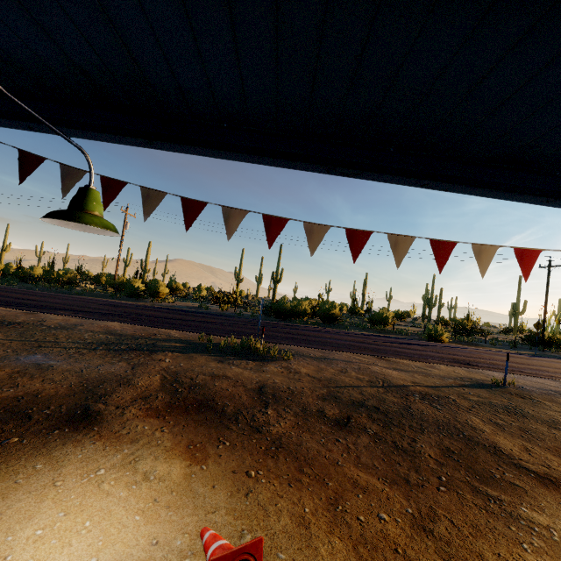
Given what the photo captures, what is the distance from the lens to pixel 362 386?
295 inches

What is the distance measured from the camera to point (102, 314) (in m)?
13.2

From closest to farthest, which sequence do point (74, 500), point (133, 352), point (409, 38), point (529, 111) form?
point (409, 38) → point (529, 111) → point (74, 500) → point (133, 352)

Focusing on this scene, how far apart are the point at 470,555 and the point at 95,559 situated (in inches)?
138

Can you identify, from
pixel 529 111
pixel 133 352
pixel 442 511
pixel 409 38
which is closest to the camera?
pixel 409 38

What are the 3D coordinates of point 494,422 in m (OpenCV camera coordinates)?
(4.77, 3.17, 6.24)

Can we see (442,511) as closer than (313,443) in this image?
Yes

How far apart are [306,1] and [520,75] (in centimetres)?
172

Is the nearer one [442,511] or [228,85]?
[228,85]

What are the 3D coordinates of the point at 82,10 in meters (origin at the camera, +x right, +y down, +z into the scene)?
(-1.50, -2.06, 2.13)

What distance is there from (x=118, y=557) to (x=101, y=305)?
55.4 feet

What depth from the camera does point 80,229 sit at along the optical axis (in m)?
2.33

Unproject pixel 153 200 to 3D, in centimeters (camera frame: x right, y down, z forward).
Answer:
(-152, -96, 337)

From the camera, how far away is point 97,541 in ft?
8.00

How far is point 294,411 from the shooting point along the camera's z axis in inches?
216

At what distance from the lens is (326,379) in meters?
7.75

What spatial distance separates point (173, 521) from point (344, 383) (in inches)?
219

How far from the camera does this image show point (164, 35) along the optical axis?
88.7 inches

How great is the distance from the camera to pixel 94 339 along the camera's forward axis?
8.66 metres

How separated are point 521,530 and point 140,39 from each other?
6.38m

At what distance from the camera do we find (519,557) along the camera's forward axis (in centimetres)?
290

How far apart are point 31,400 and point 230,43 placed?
584cm
